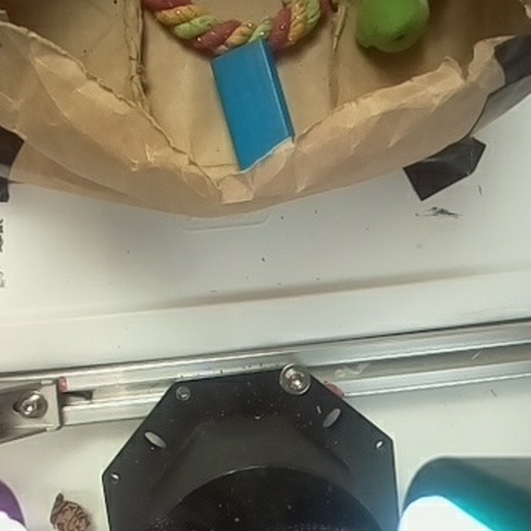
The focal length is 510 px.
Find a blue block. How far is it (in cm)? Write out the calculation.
Pixel: (247, 82)
Edges: (224, 112), (283, 95)
Size in the image = sqrt((283 - 224)**2 + (112 - 95)**2) = 61 px
Actual size ~ 3.1 cm
Depth = focal length * actual size / size in the image = 510 * 3.1 / 61 = 25.9 cm
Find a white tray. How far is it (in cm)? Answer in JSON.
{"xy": [39, 281], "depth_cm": 29.9}
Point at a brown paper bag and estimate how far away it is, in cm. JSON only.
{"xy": [48, 81], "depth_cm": 15.3}
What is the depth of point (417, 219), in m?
0.28
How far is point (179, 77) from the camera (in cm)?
27.5
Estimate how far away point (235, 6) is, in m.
0.27
